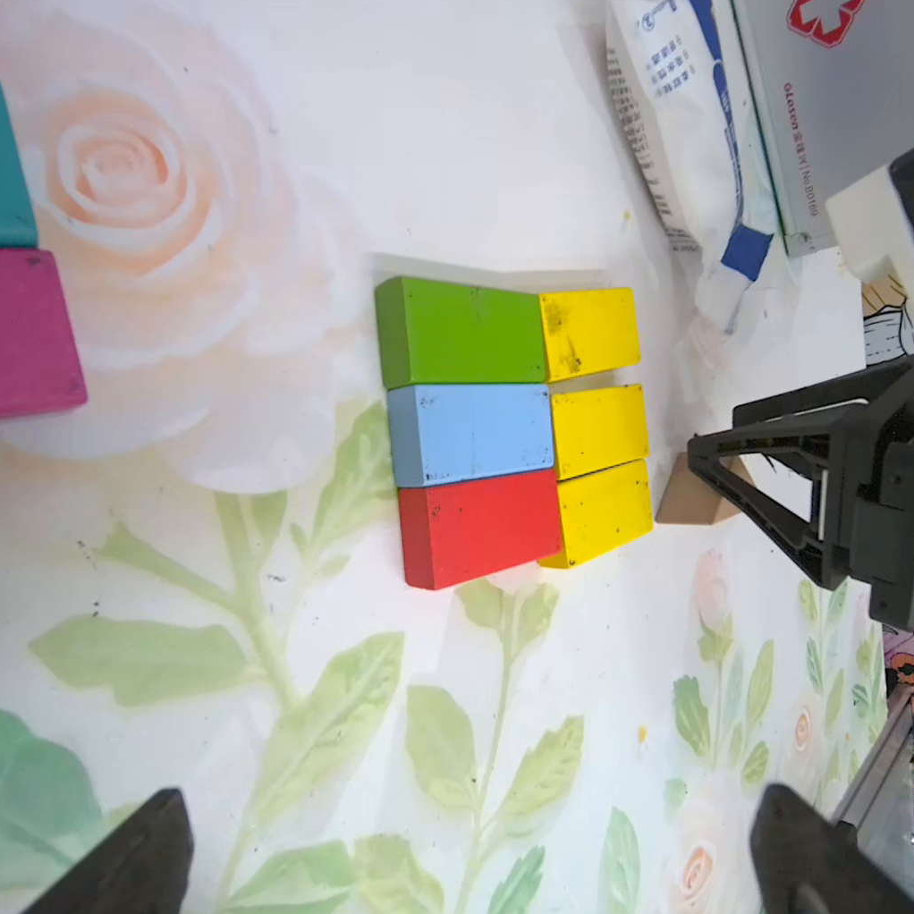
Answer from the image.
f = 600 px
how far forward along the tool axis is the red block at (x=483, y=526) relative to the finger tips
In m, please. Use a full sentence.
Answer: The forward distance from the fingertips along the gripper's pointing direction to the red block at (x=483, y=526) is 0.107 meters.
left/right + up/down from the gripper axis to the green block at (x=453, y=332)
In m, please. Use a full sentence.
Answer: To line the gripper up with the green block at (x=453, y=332) in its own frame, it should move 0.008 meters to the left and 0.043 meters up.
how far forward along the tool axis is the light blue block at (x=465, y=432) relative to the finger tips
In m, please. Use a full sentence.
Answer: The forward distance from the fingertips along the gripper's pointing direction to the light blue block at (x=465, y=432) is 0.116 meters.
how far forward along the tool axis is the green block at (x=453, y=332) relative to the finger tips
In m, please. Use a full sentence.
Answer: The forward distance from the fingertips along the gripper's pointing direction to the green block at (x=453, y=332) is 0.127 meters.
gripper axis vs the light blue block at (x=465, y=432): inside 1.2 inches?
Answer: Yes.
